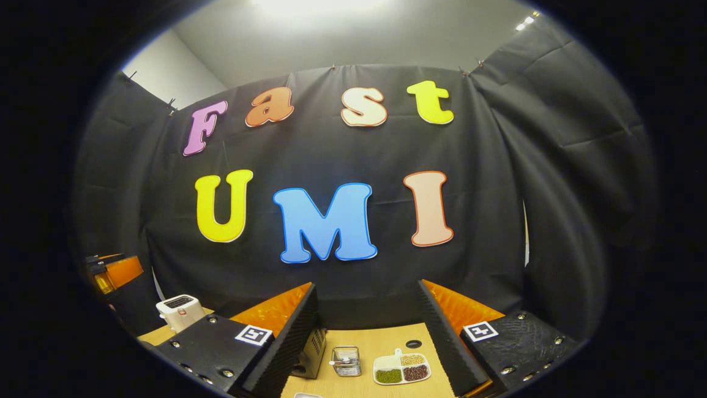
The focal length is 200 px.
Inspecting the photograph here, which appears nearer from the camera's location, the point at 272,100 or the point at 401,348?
the point at 401,348

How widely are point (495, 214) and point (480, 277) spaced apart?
28.6cm

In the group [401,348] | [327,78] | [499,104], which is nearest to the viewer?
[401,348]

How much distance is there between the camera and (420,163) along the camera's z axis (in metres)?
0.676

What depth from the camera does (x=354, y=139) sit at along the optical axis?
684 millimetres

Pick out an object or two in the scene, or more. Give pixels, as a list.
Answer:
- white toaster (179,310)
- small wire basket (346,360)

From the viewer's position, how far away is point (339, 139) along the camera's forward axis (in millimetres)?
684

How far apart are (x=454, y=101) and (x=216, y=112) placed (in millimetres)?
1134

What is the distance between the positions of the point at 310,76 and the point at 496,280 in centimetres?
126.5

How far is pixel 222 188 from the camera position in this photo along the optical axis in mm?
653

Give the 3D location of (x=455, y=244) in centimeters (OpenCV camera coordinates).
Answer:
(37.1, 18.9, 63.0)

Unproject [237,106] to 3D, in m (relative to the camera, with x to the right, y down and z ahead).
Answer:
(-0.548, -0.495, 0.702)

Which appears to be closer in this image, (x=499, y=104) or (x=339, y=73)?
(x=499, y=104)

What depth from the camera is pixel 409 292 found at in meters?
0.609

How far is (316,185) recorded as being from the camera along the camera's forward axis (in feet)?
2.171

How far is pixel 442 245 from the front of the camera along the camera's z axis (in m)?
0.633

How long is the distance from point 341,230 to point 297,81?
0.763 m

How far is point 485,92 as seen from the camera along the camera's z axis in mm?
610
